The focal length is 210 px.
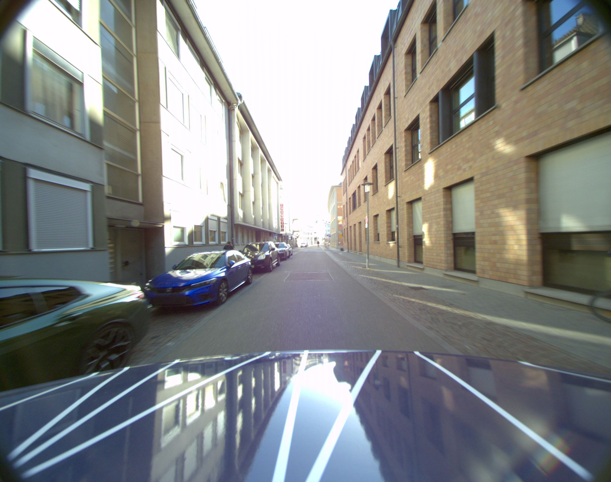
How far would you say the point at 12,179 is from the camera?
3.99 metres

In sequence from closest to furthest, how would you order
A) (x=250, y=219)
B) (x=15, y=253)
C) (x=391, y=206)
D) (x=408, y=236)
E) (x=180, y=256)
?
(x=15, y=253) → (x=180, y=256) → (x=408, y=236) → (x=391, y=206) → (x=250, y=219)

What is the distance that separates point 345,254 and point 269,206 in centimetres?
1237

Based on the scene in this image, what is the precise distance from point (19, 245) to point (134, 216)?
383 cm

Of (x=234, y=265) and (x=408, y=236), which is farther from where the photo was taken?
(x=408, y=236)

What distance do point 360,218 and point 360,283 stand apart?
1425cm

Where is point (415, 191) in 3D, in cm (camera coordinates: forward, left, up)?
(1005, -512, 241)

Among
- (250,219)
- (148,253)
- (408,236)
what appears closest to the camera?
(148,253)

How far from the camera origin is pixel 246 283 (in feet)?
26.5

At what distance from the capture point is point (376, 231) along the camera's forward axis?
17.1 meters

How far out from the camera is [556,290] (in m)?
5.11

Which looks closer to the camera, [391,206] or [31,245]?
[31,245]

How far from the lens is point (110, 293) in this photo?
3.42 meters

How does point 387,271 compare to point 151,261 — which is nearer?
point 151,261

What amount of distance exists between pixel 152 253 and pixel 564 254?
1186cm

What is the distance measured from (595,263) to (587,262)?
0.17 meters

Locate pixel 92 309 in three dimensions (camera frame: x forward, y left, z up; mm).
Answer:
(2612, 2607, -810)

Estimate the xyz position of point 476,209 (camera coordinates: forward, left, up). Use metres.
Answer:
(6.55, -5.18, 1.03)

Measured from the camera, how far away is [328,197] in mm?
58923

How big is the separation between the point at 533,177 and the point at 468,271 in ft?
11.6

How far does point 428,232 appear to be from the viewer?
30.0ft

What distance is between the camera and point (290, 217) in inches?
1884

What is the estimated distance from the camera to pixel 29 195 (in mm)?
4242
